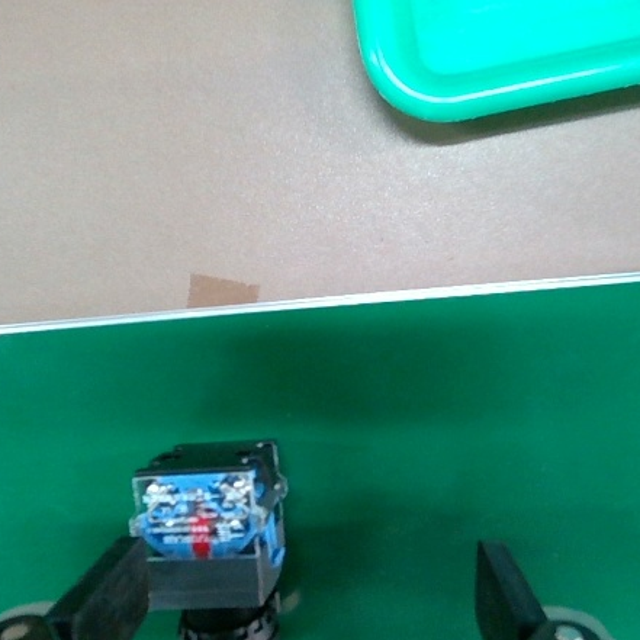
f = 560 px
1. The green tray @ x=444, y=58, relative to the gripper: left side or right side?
Right!
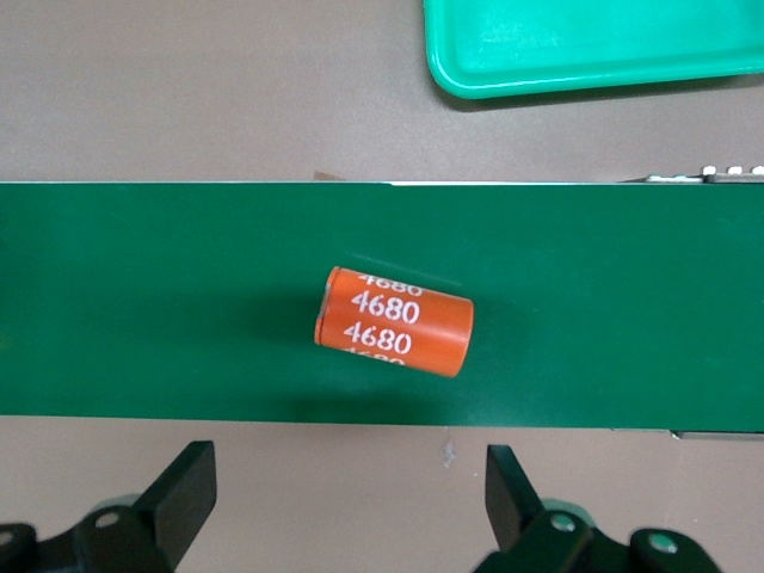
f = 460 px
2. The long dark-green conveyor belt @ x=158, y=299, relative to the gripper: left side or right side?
Left!
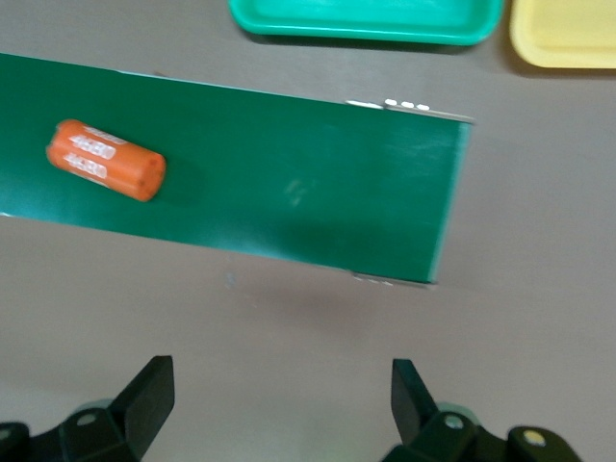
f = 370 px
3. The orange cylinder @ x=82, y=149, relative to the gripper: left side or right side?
Left!
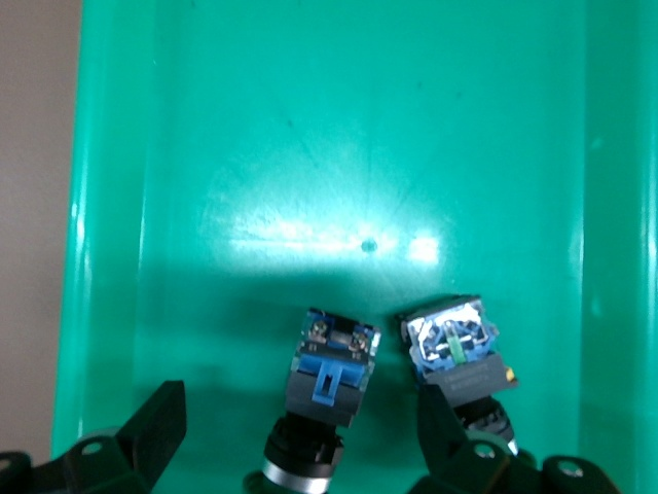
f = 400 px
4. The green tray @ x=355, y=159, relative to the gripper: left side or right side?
Right!
